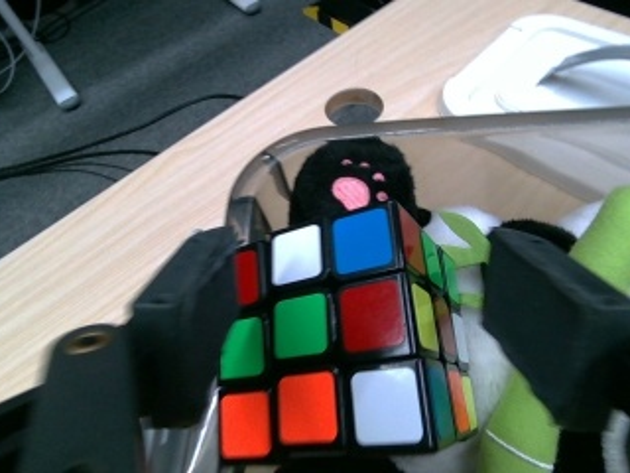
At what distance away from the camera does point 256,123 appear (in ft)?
1.205

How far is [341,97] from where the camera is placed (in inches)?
14.83

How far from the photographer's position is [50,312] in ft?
0.952

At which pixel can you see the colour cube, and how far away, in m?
(341,334), 0.093 m

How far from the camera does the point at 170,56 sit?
1.540m

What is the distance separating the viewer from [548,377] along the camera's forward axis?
0.235 feet

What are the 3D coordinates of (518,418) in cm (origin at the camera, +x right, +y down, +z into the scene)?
(5.7, 5.1, 11.7)

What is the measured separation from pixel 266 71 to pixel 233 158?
1.187 meters

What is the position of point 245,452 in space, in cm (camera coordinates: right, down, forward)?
(-1.5, 4.7, 9.3)

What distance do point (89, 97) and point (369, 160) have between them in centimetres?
159.8

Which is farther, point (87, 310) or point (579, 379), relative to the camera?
point (87, 310)

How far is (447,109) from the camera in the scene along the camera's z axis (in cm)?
34.3

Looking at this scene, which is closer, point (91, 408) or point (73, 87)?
point (91, 408)

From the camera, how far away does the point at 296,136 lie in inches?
6.54

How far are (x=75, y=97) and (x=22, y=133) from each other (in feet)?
0.669

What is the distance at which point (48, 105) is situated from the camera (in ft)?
4.815

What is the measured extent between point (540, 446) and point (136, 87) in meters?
1.609

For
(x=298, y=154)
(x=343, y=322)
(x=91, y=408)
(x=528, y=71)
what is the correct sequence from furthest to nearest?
(x=528, y=71) > (x=298, y=154) > (x=343, y=322) > (x=91, y=408)
